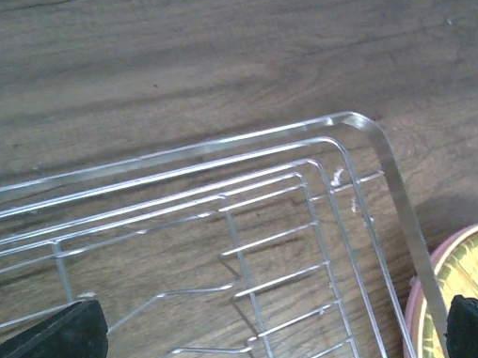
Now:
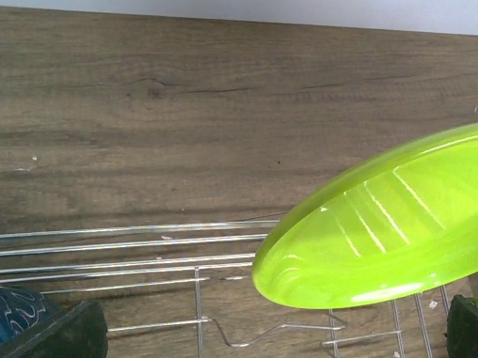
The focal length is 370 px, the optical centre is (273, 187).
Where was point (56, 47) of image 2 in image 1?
out of view
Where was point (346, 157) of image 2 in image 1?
[244, 65]
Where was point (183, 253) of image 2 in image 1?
[46, 223]
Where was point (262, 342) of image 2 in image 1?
[168, 306]
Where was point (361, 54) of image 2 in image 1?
out of view
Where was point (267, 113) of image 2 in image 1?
[130, 23]
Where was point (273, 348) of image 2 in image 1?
[184, 309]
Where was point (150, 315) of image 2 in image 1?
[16, 306]
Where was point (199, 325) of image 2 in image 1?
hidden
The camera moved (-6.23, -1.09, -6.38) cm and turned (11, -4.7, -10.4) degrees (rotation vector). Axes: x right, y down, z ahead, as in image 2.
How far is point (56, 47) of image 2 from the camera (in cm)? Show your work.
Same point in image 1: out of view, so can't triangulate
Depth ≈ 34.5 cm
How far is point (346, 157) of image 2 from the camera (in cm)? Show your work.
Same point in image 1: (244, 65)
Lens distortion: small
Corrected for the turn = (244, 65) rotated by (-11, 4.7, 10.4) degrees = (290, 139)
Shift in x = 290 - 346 = -56 px
Pixels from centre = 290 - 273 = 17 px
Depth = (focal length × move right - pixels from centre × move ahead) / shift = (370 × (-6.23) - 17 × (-6.38)) / (-56) = (-2305.1 - (-108.46)) / (-56) = -2196.64 / (-56) = 39.2 cm
